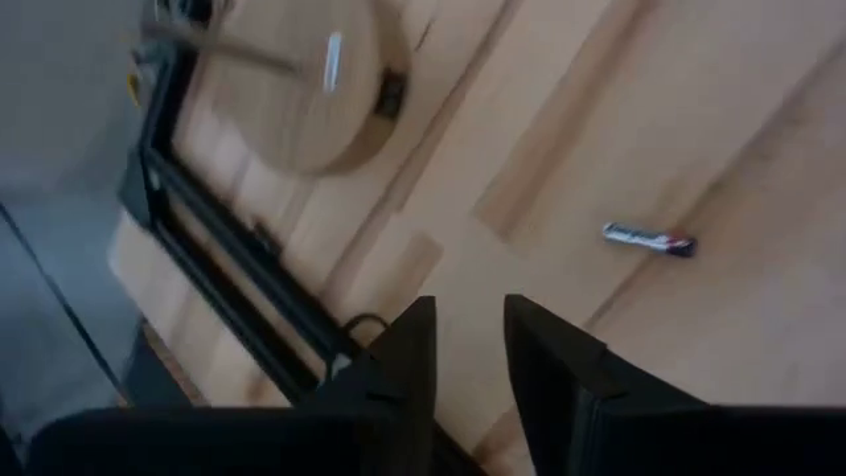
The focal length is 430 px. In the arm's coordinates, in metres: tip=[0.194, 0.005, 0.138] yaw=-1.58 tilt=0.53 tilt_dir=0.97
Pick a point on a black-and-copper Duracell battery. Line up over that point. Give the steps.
Black-and-copper Duracell battery: pixel (677, 245)
Spot straight below the gripper: (561, 259)
Error right in the picture ≈ 0.058 m
Error up in the picture ≈ 0.011 m
Picture right, in the arm's axes = (cos(yaw), sin(yaw)) = (cos(-1.58), sin(-1.58)) = (-0.009, -1.000)
Picture up, in the arm's axes = (-sin(yaw), cos(yaw)) = (1.000, -0.009)
Move = error right × picture right + error up × picture up = 0.058 × (-0.009, -1.000) + 0.011 × (1.000, -0.009) = (0.010, -0.058) m
Target = tip + move = (0.194, 0.005) + (0.010, -0.058) = (0.204, -0.053) m
Distance to move = √(0.010² + (-0.058)²) = 0.059 m
Lined up before the move (within 0.02 m)? 0.059 ≥ 0.02, so no
